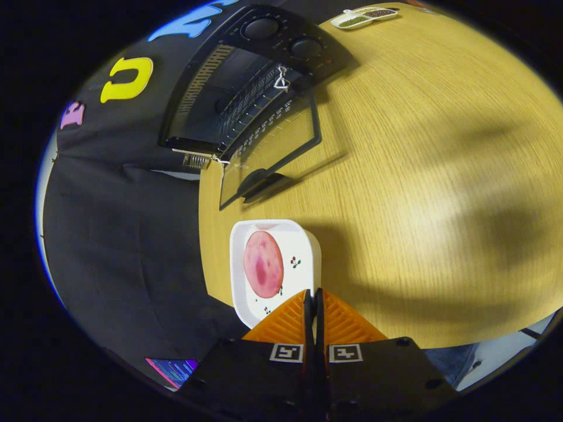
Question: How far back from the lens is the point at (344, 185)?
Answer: It's about 19.7 centimetres away.

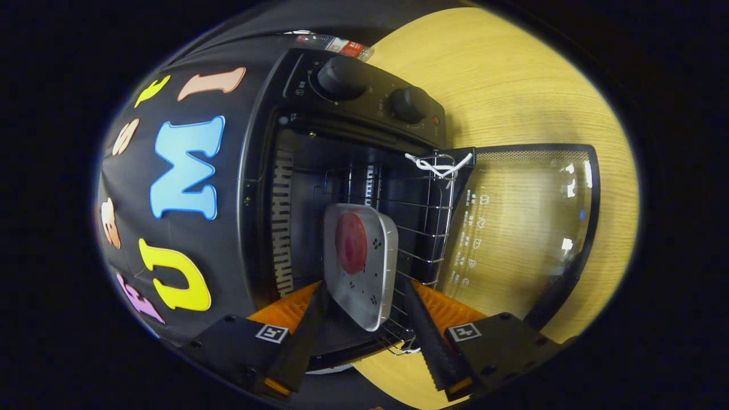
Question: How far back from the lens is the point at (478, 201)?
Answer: It's about 16.4 centimetres away.

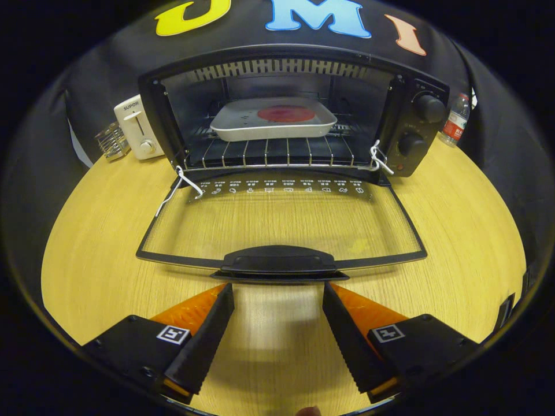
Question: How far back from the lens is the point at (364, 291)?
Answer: It's about 13.8 centimetres away.

